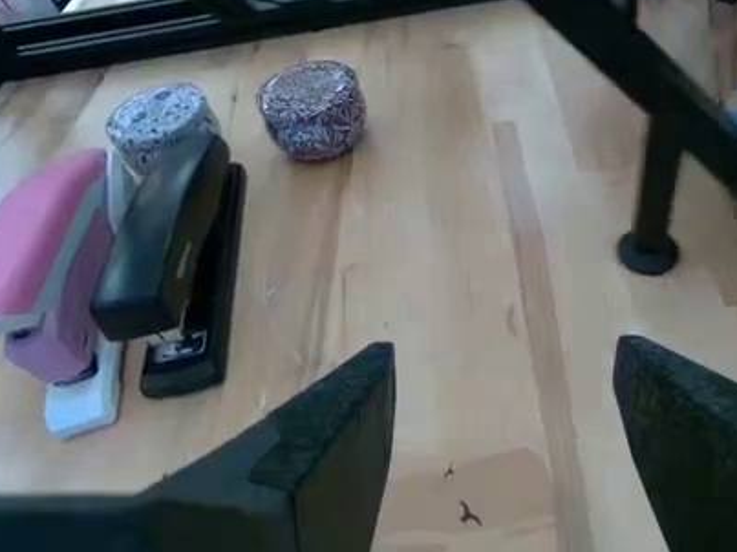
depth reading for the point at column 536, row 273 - 27.8 centimetres.
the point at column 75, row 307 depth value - 27.7 centimetres.
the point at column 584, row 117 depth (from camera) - 34.5 centimetres.
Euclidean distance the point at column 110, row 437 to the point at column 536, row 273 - 20.5 centimetres.
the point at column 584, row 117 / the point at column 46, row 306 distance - 29.3 centimetres.
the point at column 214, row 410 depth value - 27.4 centimetres.
